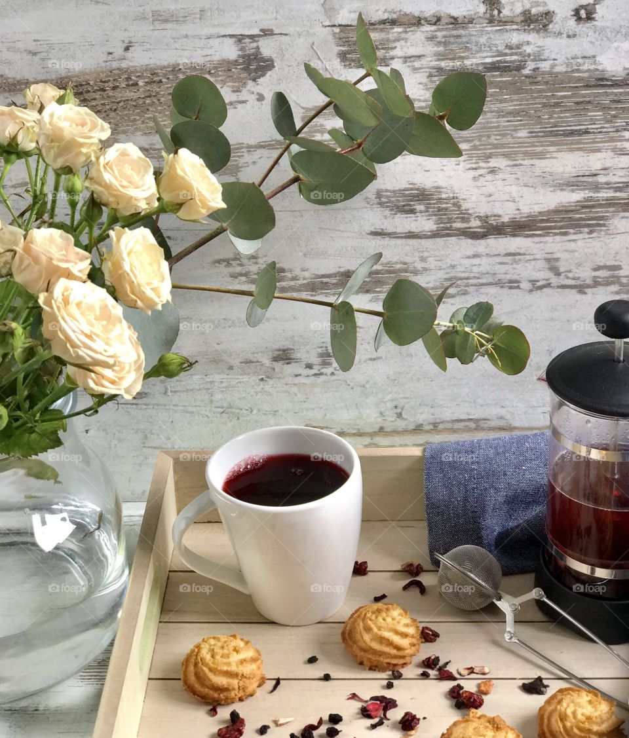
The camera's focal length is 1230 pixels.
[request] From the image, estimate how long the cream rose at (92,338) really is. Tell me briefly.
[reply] Tip to tip, the cream rose at (92,338) measures about 62 mm.
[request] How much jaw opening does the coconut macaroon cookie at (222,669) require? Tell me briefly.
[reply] Side to side, the width of the coconut macaroon cookie at (222,669) is about 45 mm.
